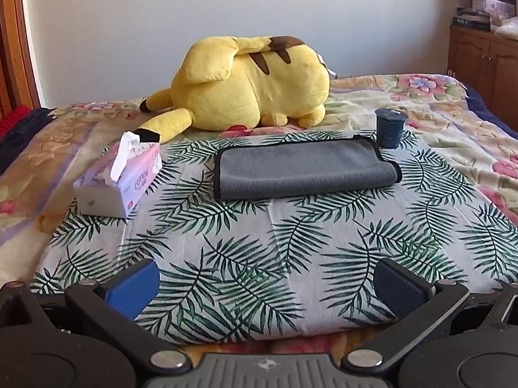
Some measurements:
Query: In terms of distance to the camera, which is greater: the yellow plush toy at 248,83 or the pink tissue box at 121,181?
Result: the yellow plush toy
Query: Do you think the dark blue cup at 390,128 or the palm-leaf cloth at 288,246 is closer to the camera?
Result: the palm-leaf cloth
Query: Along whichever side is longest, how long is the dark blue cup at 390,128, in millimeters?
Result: ~79mm
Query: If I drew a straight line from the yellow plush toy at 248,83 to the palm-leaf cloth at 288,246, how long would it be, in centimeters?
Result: ~47.1cm
